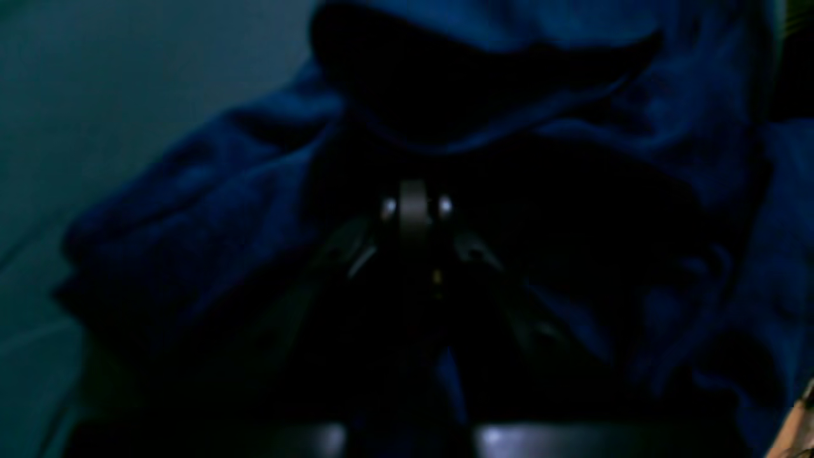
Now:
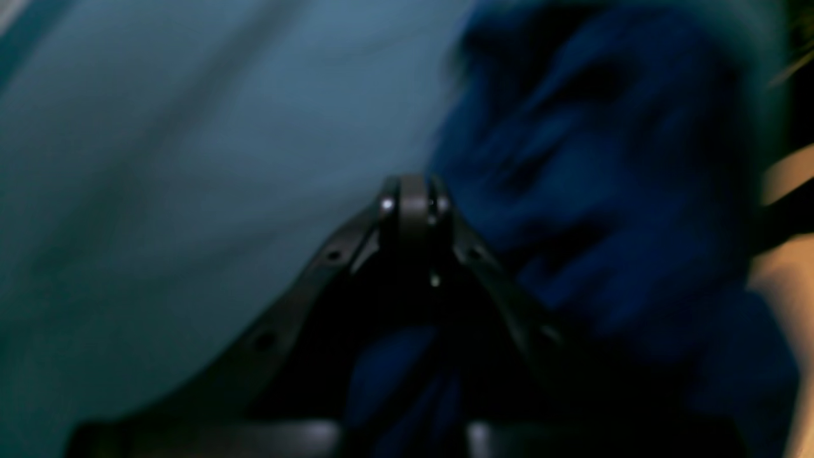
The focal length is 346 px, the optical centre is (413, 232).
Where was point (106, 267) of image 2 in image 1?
out of view
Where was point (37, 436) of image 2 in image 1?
out of view
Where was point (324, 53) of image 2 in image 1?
out of view
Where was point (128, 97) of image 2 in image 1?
out of view
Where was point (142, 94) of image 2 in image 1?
out of view
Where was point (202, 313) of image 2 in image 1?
[29, 32]
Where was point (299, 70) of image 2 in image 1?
out of view
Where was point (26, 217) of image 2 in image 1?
out of view
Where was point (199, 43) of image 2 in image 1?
out of view
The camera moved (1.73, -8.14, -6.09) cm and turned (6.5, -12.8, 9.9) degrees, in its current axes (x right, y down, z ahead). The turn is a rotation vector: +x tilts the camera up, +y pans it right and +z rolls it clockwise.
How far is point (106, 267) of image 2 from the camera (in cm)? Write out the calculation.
In image 1: out of view, so can't triangulate
Depth by eye ≈ 21.9 cm
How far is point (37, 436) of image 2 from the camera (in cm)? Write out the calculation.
In image 1: out of view, so can't triangulate
Depth by eye ≈ 19.2 cm
